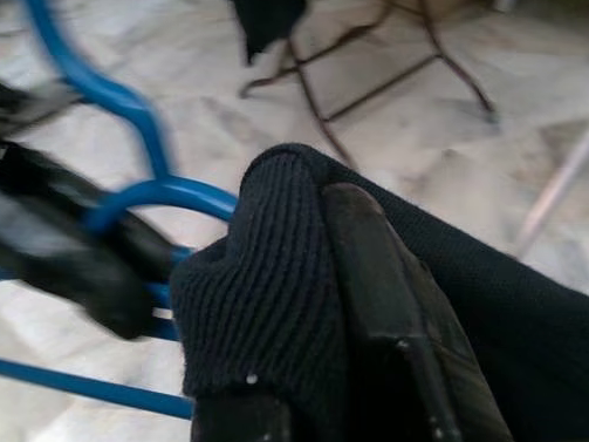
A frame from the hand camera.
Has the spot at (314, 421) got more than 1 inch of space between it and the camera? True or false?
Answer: True.
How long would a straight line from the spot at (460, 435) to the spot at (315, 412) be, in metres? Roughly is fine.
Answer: Roughly 0.02 metres.
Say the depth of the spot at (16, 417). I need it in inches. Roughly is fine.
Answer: Roughly 37 inches.
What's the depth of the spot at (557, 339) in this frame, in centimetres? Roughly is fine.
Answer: Roughly 9 centimetres.
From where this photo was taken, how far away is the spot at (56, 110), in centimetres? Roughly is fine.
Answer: Roughly 16 centimetres.
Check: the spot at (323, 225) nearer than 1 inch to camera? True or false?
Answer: False.
